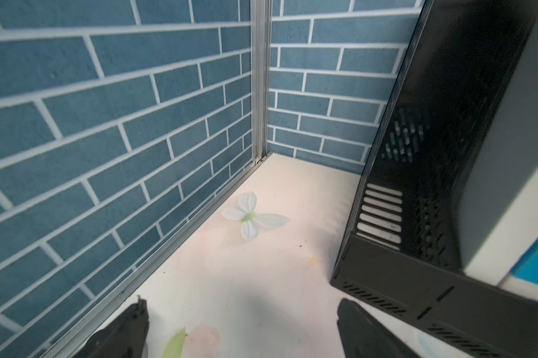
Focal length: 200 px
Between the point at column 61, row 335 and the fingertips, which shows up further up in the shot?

The fingertips

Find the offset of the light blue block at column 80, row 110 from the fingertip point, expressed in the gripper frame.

Left 171 mm; up 58 mm; forward 162 mm

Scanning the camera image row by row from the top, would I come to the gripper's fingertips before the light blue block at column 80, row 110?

No

